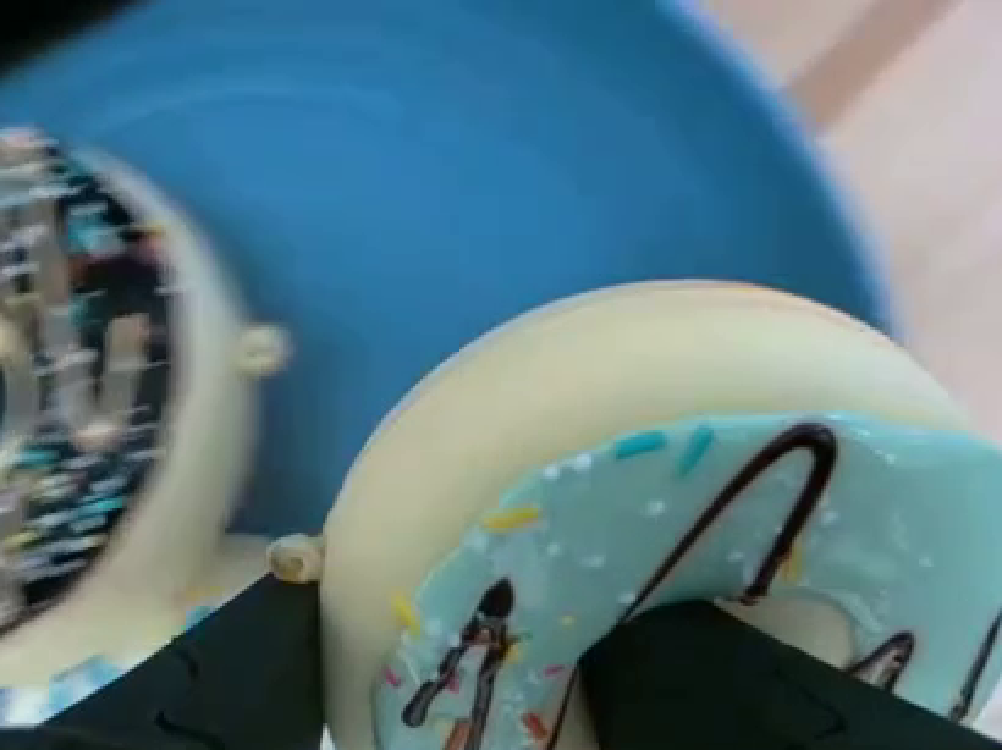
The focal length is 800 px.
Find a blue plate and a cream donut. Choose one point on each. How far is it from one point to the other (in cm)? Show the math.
Blue plate: pixel (443, 160), depth ≈ 13.1 cm
Cream donut: pixel (683, 443), depth ≈ 7.5 cm
Gap in the image plane ≈ 5.1 cm
Depth gap = 13.1 - 7.5 = 5.6 cm
Straight-line distance = √(gap in the image plane² + depth gap²) = √(5.1² + 5.6²) = 7.6 cm
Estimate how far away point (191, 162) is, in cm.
13.4
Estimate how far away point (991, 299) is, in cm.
13.9
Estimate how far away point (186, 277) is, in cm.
11.3
